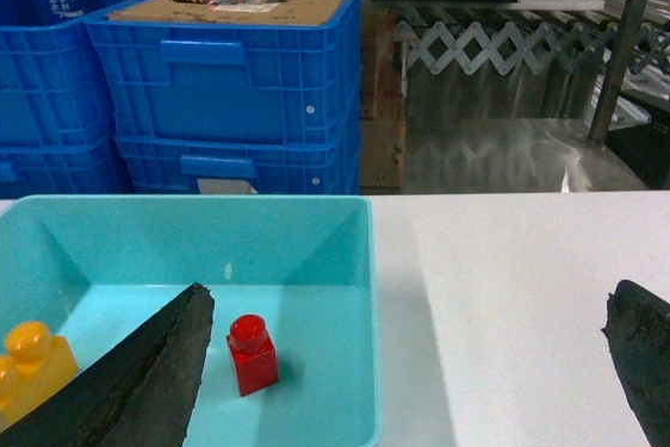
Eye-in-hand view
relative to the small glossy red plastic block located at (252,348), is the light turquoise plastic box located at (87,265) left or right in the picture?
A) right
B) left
B

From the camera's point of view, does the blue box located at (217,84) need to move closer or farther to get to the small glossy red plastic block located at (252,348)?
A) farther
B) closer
B

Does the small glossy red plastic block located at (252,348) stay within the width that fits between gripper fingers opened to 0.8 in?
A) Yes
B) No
B

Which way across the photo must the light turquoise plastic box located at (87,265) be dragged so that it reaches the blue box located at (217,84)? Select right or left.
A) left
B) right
B

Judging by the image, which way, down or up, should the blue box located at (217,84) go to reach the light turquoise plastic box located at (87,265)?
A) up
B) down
B

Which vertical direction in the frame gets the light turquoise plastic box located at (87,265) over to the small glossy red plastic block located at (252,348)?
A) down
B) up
A

